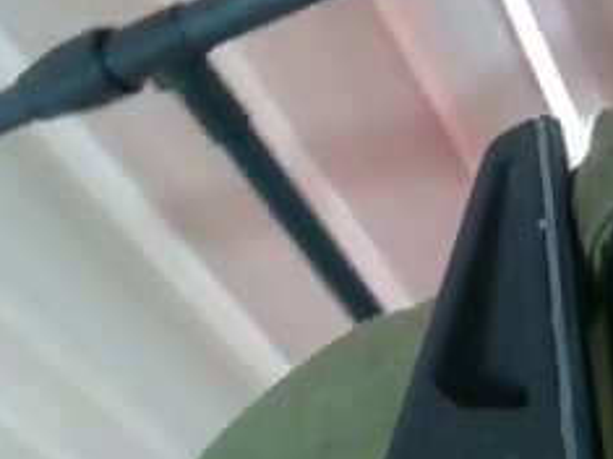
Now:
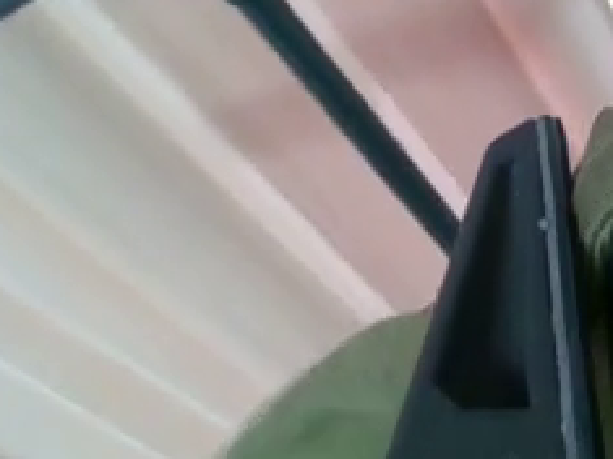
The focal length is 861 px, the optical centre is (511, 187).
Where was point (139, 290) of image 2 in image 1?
[71, 372]
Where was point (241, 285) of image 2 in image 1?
[177, 371]
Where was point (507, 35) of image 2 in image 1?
[461, 148]
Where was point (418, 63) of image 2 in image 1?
[374, 170]
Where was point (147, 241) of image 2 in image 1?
[85, 323]
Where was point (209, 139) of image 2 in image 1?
[161, 228]
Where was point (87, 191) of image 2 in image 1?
[29, 271]
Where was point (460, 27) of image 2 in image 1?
[417, 138]
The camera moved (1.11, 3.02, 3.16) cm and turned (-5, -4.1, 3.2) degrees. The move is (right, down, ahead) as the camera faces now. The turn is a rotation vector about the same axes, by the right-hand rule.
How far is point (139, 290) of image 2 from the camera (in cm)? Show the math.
In image 1: (71, 372)
Lens distortion: small
With the camera's turn undone = (71, 372) rotated by (5, 4.1, -3.2) degrees = (160, 311)
Disparity in x = 160 − 139 = 21 px
Pixels from centre = 160 − 511 = -351 px
Depth = (focal length × move right − pixels from centre × move ahead) ÷ disparity = (861 × 1.11 − (-351) × 3.16) ÷ 21 = (955.71 − (-1109.16)) ÷ 21 = 2064.87 ÷ 21 = 98.3 cm
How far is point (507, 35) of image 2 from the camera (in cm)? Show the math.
In image 1: (461, 148)
Lens distortion: small
With the camera's turn undone = (461, 148) rotated by (5, 4.1, -3.2) degrees = (518, 74)
Disparity in y = 74 − 35 = 39 px
Pixels from centre = 74 − 187 = -113 px
Depth = (focal length × move down − pixels from centre × move ahead) ÷ disparity = (861 × 3.02 − (-113) × 3.16) ÷ 39 = (2600.22 − (-357.08)) ÷ 39 = 2957.3 ÷ 39 = 75.8 cm
